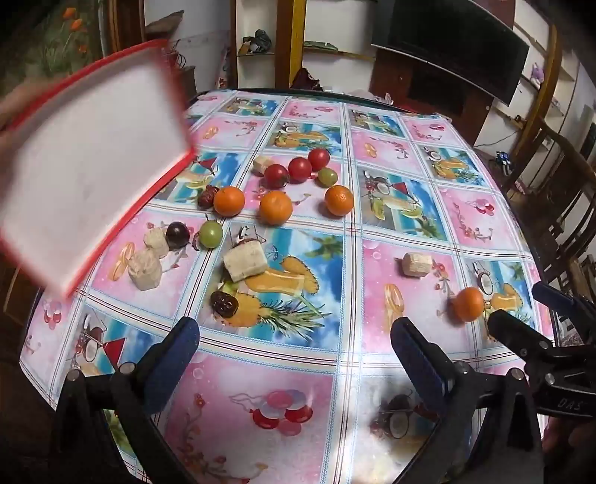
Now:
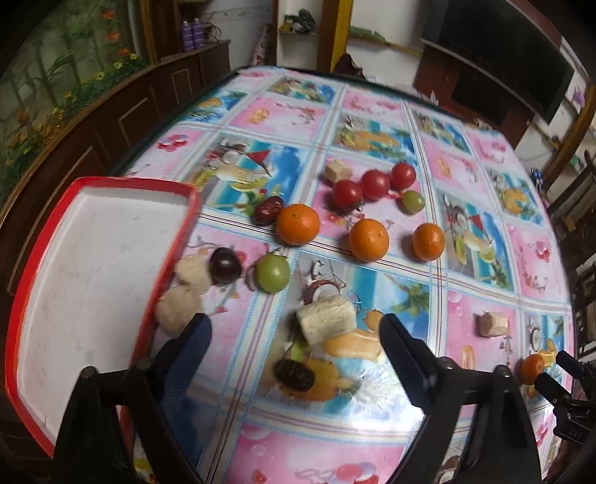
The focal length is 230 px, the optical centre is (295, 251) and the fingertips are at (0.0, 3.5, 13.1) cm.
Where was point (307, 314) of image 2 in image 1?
[227, 255]
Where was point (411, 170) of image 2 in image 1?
[324, 153]
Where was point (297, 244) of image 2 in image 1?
[229, 215]
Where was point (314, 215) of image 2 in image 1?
[238, 193]
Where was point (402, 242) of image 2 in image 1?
[318, 207]
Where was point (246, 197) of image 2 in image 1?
[196, 192]
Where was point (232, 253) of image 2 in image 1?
[182, 224]
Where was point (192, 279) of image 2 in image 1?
[153, 243]
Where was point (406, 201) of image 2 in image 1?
[321, 178]
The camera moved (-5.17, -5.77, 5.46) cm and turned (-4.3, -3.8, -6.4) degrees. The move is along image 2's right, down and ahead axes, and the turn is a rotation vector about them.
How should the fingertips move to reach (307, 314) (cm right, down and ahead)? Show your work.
Match in image 1: (227, 255)
Lens distortion: small
With the camera's turn undone = (227, 255) rotated by (4.3, 3.8, 6.4) degrees = (244, 231)
Disparity in y = 231 - 314 = -83 px
Pixels from centre = 231 - 251 = -20 px
Depth = (focal length * move down - pixels from centre * move ahead) / disparity = (230 * (-5.77) - (-20) * 5.46) / (-83) = (-1327.1 - (-109.2)) / (-83) = -1217.9 / (-83) = 14.7 cm
Right of the camera = (x - centre x) * depth / focal length = (307 - 295) * 14.7 / 230 = 0.8 cm
Down from the camera = (y - centre y) * depth / focal length = (314 - 251) * 14.7 / 230 = 4.0 cm
From the fingertips = (right, down, depth) - fingertips = (0.8, 4.0, 14.7) - (0.0, 3.5, 13.1) = (0.8, 0.5, 1.6) cm
Between the fingers? maybe
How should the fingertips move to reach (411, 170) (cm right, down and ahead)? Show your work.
Match in image 1: (324, 153)
Lens distortion: too large to triangulate
Depth by eye ~ 22.1 cm
Right of the camera ~ 12.8 cm
Down from the camera ~ -9.0 cm
From the fingertips = (right, down, depth) - fingertips = (12.8, -9.0, 22.1) - (0.0, 3.5, 13.1) = (12.8, -12.5, 9.0) cm
Between the fingers? no
